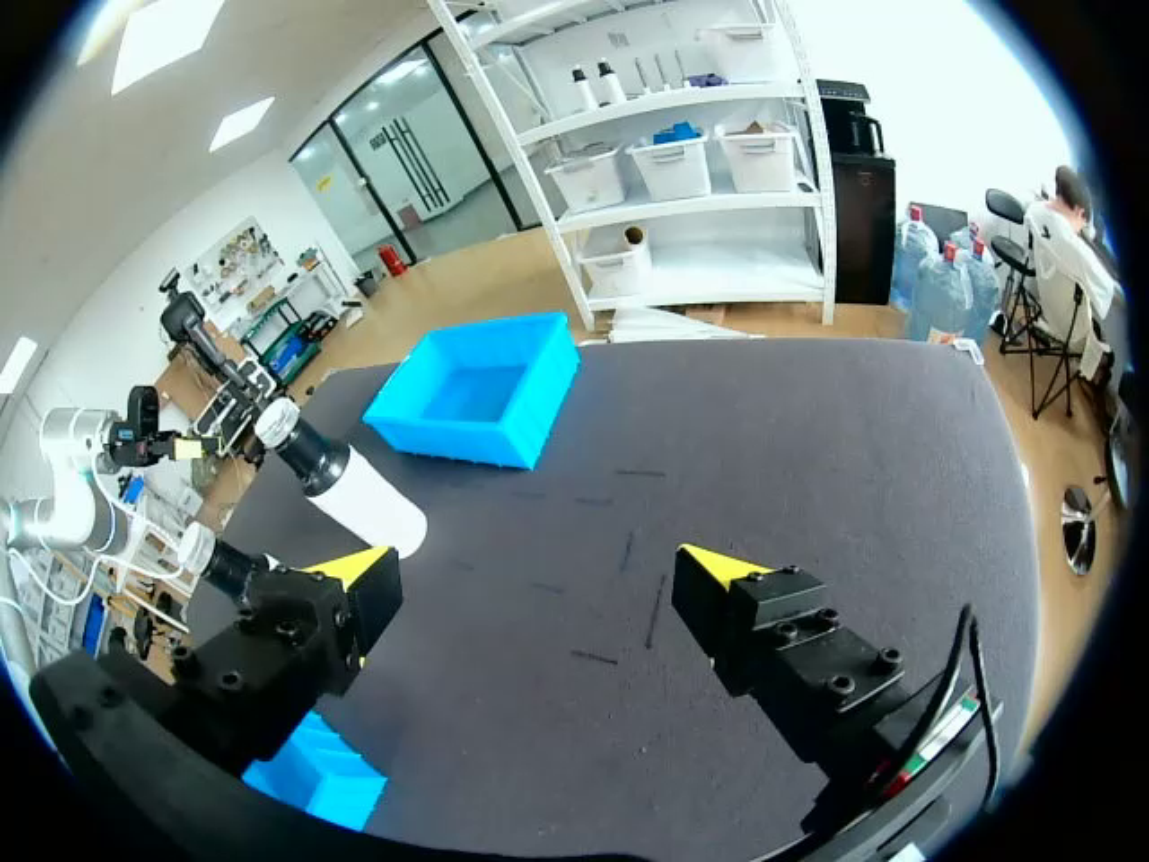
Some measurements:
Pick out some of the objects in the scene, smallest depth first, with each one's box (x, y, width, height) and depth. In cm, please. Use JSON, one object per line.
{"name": "white bottle", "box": [255, 399, 172, 160], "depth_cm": 27.7}
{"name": "blue plastic bin", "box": [363, 312, 217, 157], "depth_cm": 48.3}
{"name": "white storage bin", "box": [715, 124, 82, 68], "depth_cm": 87.2}
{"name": "white storage bin", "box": [627, 135, 84, 66], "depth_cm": 103.3}
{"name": "white metal shelf", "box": [557, 176, 265, 57], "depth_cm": 103.6}
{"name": "white storage bin", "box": [544, 147, 81, 65], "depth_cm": 123.6}
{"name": "white metal shelf", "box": [587, 239, 237, 72], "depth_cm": 131.2}
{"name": "white storage bin", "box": [578, 226, 74, 70], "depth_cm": 146.4}

